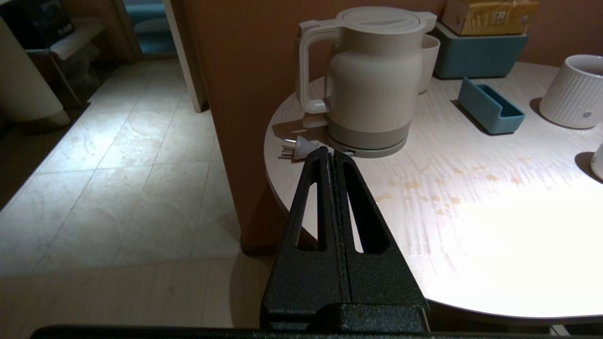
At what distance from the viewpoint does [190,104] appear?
6.442 feet

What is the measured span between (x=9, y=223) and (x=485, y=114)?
1.81 metres

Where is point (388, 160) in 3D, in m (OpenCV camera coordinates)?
(0.131, -0.017, 0.481)

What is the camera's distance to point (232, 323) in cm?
102.0

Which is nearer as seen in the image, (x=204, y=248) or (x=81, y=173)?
(x=204, y=248)

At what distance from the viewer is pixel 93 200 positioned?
139.5 centimetres

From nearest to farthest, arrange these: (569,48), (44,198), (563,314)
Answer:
(563,314), (569,48), (44,198)

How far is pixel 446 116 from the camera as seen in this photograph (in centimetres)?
57.3

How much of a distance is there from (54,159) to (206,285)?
1.20m

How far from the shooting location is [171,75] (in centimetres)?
225.8

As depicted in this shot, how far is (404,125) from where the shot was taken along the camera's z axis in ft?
1.52

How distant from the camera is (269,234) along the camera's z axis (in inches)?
46.28

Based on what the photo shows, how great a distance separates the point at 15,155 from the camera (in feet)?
5.42

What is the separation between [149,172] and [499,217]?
1.52 meters

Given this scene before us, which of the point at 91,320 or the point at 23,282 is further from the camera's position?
the point at 23,282

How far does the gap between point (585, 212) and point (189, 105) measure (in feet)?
6.46

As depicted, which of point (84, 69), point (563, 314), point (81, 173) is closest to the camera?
point (563, 314)

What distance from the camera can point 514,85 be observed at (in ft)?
2.16

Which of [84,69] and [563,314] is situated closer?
[563,314]

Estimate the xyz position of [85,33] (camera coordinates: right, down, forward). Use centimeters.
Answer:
(-143.9, -90.7, 198.6)

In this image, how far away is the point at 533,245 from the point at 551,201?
0.304 feet

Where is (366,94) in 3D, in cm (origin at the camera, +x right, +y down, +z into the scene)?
(8.4, -10.5, 41.7)

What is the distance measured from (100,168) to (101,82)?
1.02m
